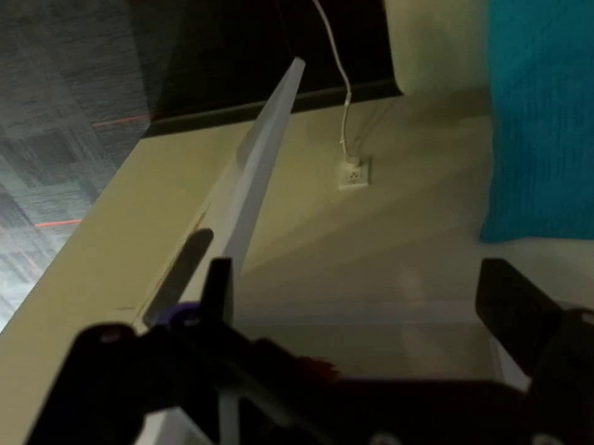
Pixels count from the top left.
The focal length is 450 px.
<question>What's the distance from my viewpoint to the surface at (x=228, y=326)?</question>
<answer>11.3 cm.</answer>
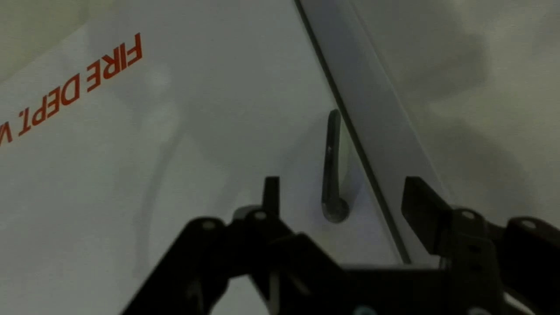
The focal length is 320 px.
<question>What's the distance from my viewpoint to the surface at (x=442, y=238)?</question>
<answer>12.9 cm.</answer>
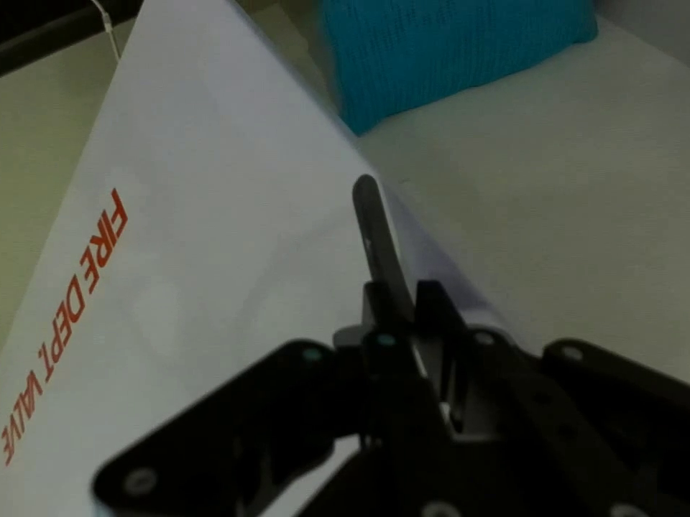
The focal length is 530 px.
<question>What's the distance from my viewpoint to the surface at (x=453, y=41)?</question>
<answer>86.1 cm.</answer>
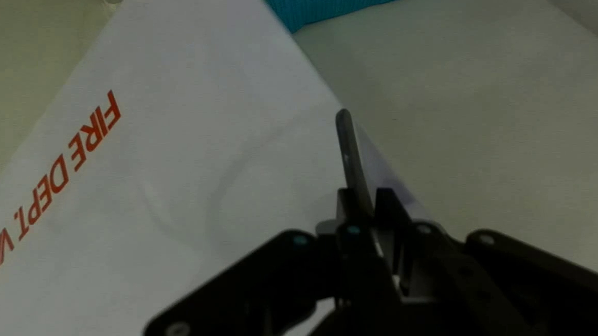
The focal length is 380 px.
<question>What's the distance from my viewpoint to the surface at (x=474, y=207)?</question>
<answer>57.8 cm.</answer>
